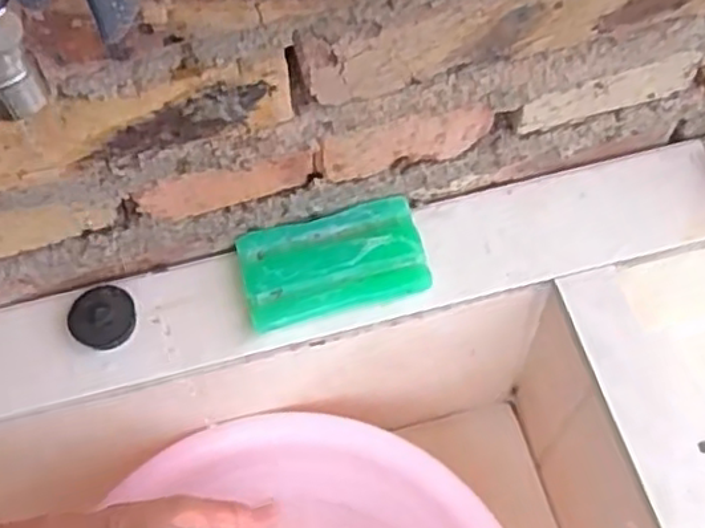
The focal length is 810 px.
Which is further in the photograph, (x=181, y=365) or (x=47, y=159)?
(x=181, y=365)

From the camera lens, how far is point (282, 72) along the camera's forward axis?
36.7 cm

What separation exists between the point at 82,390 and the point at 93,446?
0.214 ft

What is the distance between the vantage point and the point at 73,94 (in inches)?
13.62

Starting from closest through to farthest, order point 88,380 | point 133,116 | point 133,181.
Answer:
point 133,116, point 133,181, point 88,380

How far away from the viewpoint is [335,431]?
0.517m

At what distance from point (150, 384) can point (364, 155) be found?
0.174 metres

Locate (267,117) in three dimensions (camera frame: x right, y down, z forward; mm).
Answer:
(-41, -70, 390)

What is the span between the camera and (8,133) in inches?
14.02

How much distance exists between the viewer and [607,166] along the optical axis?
1.659 feet

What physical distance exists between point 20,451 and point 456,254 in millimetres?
282

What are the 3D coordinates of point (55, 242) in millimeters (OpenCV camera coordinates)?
(-162, -12, 441)

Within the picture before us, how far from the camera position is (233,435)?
0.514 metres

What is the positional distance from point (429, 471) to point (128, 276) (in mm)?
222

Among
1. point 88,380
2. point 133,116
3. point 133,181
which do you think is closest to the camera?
point 133,116

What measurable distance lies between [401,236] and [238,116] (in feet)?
0.422

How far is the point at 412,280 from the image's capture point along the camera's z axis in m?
0.460

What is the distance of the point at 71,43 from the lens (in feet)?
1.044

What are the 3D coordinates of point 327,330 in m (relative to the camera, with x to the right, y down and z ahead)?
(-0.014, 0.038, 0.458)

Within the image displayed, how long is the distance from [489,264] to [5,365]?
0.927 ft

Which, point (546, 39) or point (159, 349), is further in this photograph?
point (159, 349)

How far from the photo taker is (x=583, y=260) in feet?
1.554

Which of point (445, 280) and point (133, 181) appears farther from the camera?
point (445, 280)
